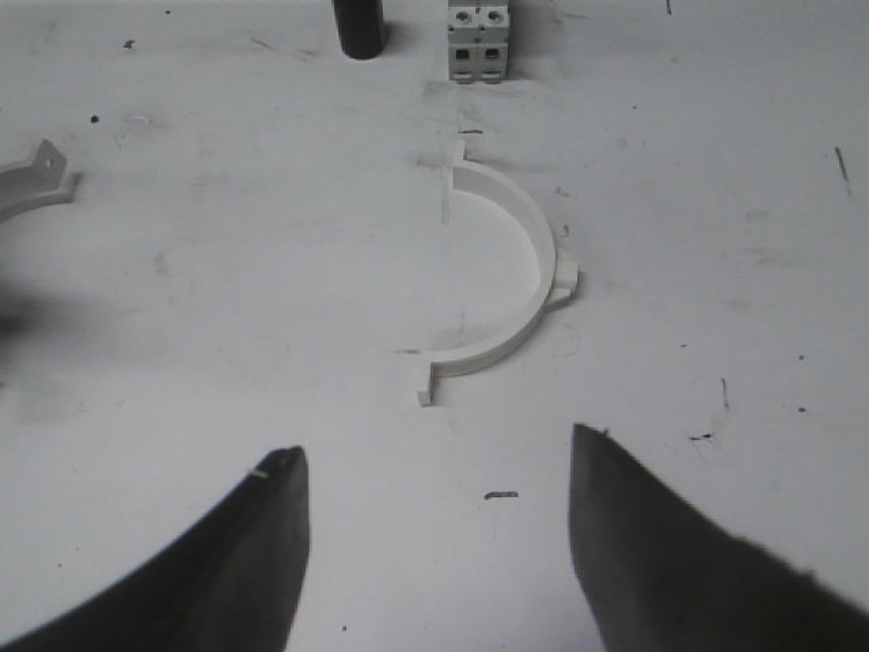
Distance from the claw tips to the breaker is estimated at 33.2 cm.
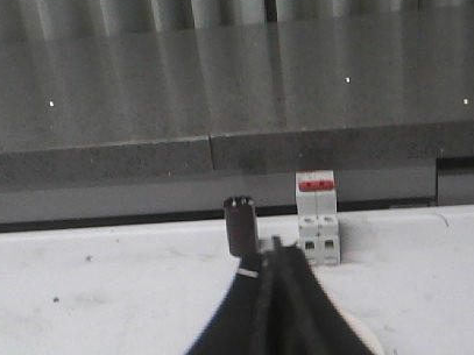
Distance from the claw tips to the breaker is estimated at 39.9 cm.
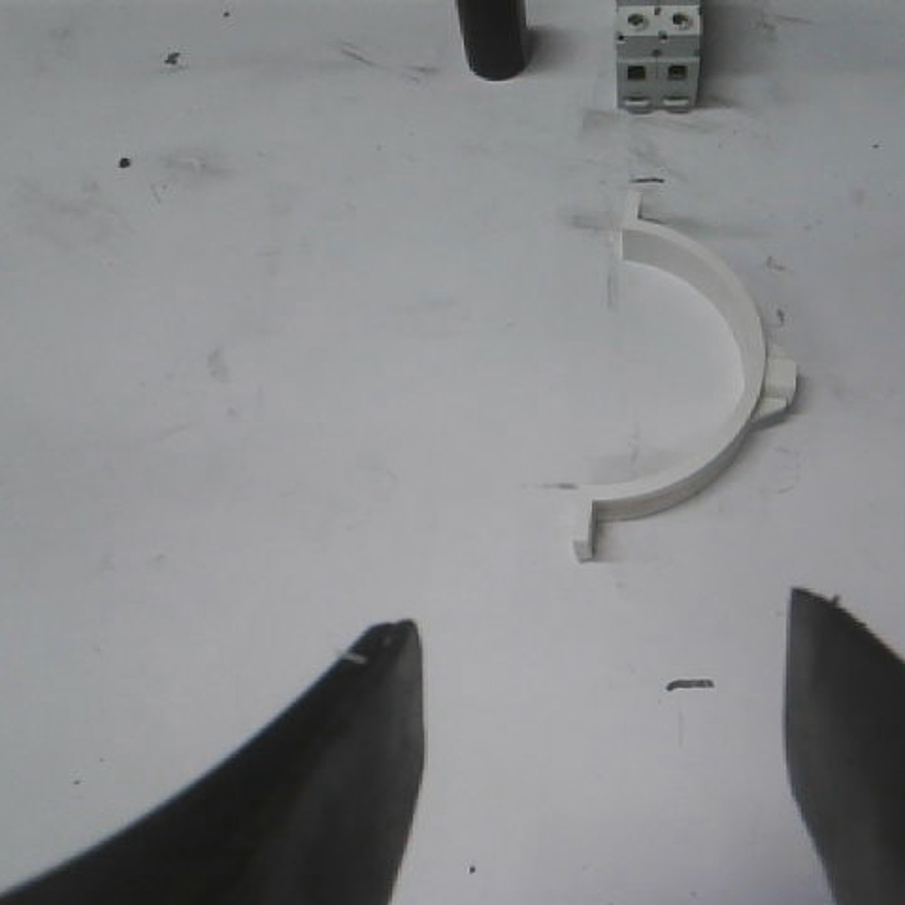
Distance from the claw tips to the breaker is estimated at 33.3 cm.
